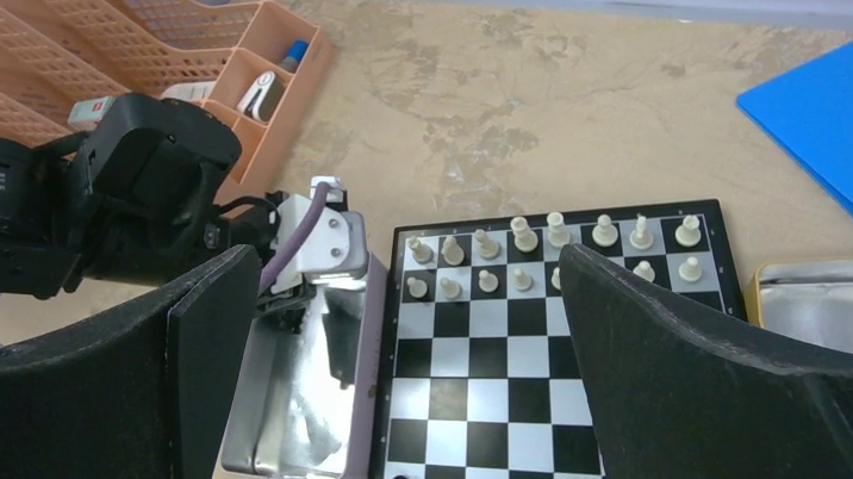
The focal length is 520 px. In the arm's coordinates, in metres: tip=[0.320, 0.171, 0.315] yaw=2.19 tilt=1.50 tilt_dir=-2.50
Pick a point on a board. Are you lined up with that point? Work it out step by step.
Board: pixel (483, 410)
Spot straight below the gripper: (547, 430)
Gap right in the image ≈ -0.047 m
Gap up in the image ≈ 0.017 m
Image right, in the arm's axes = (cos(yaw), sin(yaw)) = (cos(2.19), sin(2.19)) = (-0.580, 0.814)
Image up, in the arm's axes = (-sin(yaw), cos(yaw)) = (-0.814, -0.580)
Move = gap right × image right + gap up × image up = -0.047 × (-0.580, 0.814) + 0.017 × (-0.814, -0.580) = (0.013, -0.048) m
Goal = tip + move = (0.320, 0.171) + (0.013, -0.048) = (0.333, 0.123) m
Distance to move = √(0.013² + (-0.048)²) = 0.050 m
Lined up (within 0.02 m)? 0.050 ≥ 0.02, so no
